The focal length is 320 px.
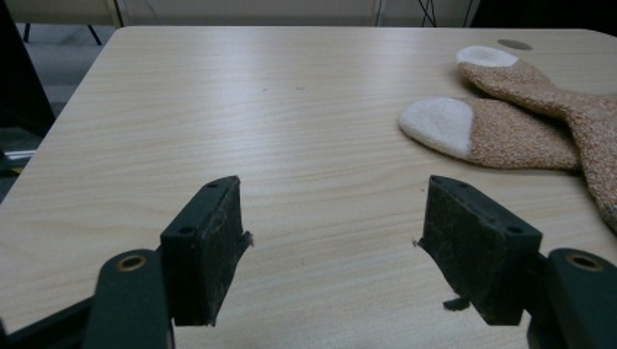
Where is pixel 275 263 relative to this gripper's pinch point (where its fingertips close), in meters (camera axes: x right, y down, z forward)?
(-0.025, 0.035, 0.038)

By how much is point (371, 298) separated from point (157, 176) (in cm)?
13.9

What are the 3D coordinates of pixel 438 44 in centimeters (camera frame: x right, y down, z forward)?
(18.5, -18.6, 44.6)

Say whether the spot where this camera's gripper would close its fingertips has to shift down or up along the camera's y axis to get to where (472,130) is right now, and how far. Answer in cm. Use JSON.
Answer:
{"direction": "up", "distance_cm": 4.2}

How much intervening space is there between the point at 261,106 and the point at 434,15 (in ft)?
5.002

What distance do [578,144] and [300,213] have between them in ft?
0.683

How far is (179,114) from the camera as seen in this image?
0.241m

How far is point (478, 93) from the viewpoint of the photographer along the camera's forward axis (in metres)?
0.326

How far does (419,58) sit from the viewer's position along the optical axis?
394 mm

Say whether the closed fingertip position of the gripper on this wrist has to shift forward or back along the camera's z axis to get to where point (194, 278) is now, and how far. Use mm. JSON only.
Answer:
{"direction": "back", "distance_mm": 45}

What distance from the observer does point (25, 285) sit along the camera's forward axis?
131 millimetres

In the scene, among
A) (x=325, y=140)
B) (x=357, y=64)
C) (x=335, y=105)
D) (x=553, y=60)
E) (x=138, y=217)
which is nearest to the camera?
(x=138, y=217)

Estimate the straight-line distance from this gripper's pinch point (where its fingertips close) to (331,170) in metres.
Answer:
0.096

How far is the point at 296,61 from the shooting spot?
1.127 ft

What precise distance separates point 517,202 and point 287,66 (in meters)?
0.243

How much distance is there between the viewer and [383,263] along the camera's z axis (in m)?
0.158

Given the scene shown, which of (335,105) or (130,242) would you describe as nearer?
(130,242)

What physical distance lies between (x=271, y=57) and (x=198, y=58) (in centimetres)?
7.6

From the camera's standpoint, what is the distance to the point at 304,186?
0.638 ft

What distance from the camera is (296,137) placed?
0.765 feet

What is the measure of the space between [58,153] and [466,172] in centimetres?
26.8

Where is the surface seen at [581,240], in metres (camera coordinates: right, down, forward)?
(0.158, 0.038, 0.182)

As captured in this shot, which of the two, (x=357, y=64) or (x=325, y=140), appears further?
(x=357, y=64)

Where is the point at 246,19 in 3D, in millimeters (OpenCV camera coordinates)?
(-265, -663, 1342)

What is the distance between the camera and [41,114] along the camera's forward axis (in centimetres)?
103.4

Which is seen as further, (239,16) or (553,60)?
(239,16)

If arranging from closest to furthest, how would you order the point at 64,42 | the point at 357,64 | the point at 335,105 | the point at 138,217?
the point at 138,217 < the point at 335,105 < the point at 357,64 < the point at 64,42
